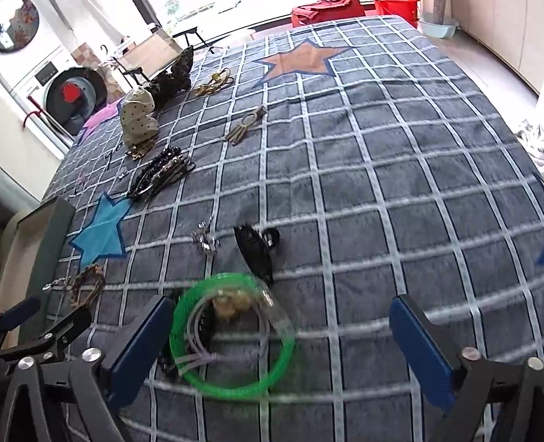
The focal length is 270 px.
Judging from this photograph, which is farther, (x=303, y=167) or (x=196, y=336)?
(x=303, y=167)

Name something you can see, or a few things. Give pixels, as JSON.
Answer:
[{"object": "green bangle", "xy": [235, 340]}]

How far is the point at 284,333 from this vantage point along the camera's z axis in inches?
5.72

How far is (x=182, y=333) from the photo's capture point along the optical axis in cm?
14.9

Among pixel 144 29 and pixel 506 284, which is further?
pixel 144 29

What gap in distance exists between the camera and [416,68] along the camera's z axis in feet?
0.813

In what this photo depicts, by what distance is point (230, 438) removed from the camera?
12.3cm

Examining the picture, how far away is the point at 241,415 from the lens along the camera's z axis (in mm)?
130

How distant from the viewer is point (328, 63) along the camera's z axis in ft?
0.981

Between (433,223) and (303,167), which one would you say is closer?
(433,223)

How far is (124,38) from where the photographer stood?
4.533ft

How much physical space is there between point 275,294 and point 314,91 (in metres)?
0.219

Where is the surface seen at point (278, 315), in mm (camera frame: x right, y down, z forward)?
(4, 55, 150)

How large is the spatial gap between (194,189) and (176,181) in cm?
3.1

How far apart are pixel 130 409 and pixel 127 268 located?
0.418ft

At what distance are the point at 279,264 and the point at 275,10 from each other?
2156 mm

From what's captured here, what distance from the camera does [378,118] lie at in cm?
21.9

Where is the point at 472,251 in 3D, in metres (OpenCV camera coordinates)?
(0.127, 0.019, 0.136)
